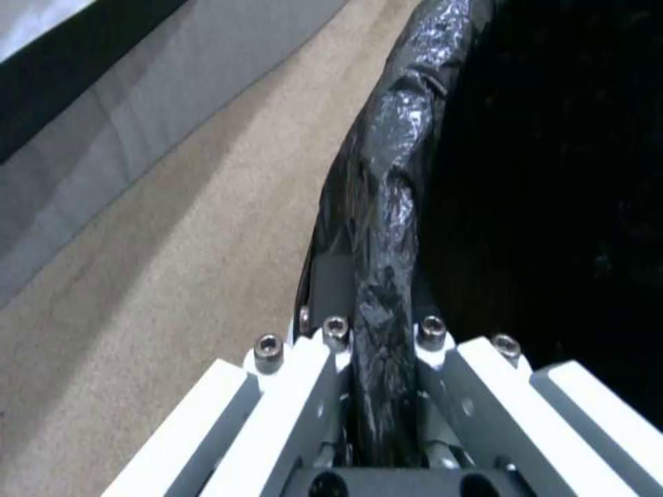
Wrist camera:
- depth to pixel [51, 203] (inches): 18
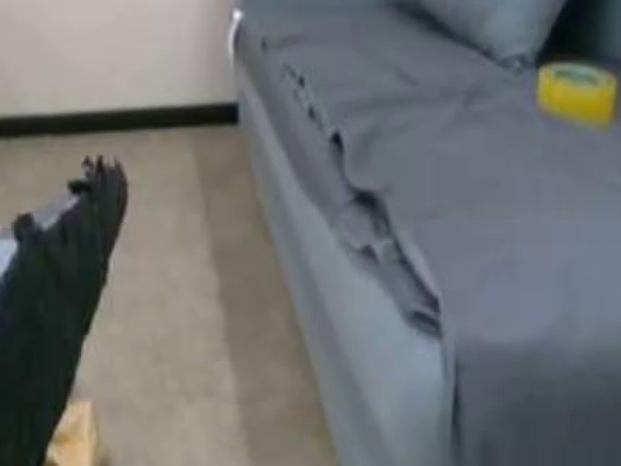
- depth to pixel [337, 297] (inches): 29
